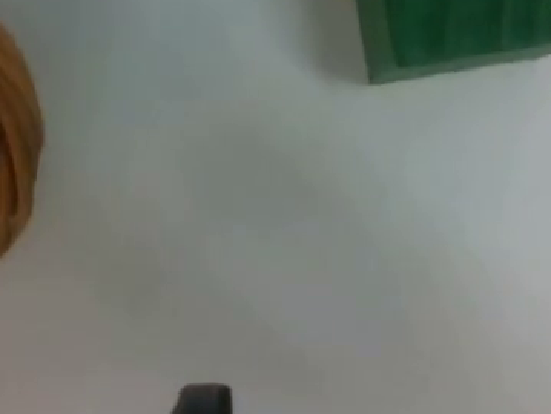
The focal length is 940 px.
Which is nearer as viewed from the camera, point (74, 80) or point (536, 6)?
point (536, 6)

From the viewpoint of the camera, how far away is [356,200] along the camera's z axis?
0.861ft

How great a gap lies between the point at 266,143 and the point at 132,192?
1.56 inches

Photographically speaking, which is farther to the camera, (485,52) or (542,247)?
(542,247)

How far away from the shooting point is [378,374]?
0.867ft

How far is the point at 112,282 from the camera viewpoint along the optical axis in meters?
0.262

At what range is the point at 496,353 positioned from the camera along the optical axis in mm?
265

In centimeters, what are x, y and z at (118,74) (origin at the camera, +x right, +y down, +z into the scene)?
(-4.4, -3.7, 26.0)

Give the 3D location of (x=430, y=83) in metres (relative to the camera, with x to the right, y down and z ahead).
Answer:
(0.043, -0.034, 0.262)

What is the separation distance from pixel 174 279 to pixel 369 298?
5.5 cm

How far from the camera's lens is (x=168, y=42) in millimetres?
260

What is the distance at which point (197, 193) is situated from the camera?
0.261 m

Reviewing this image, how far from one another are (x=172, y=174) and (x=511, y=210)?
0.310ft

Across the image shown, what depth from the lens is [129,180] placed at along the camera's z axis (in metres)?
0.261

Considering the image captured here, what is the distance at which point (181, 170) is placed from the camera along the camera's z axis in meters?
0.261

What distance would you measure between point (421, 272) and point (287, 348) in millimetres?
43

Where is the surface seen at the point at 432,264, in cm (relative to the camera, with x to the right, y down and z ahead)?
(4.3, 1.6, 26.4)

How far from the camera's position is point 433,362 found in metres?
0.265
